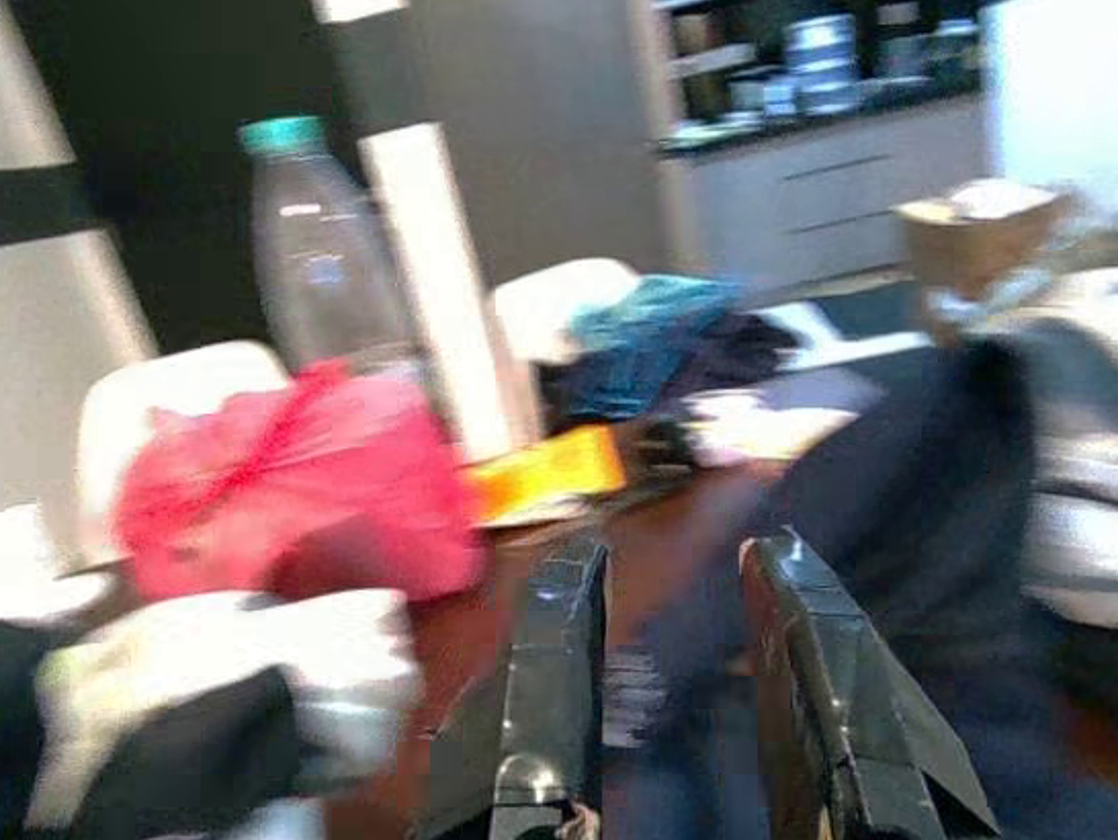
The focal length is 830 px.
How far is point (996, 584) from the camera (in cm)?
24.4
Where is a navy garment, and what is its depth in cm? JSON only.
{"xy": [914, 498], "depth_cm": 24.8}
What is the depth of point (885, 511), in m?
0.251
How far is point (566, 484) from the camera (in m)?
0.532
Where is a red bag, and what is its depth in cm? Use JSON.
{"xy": [318, 488], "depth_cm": 41.3}
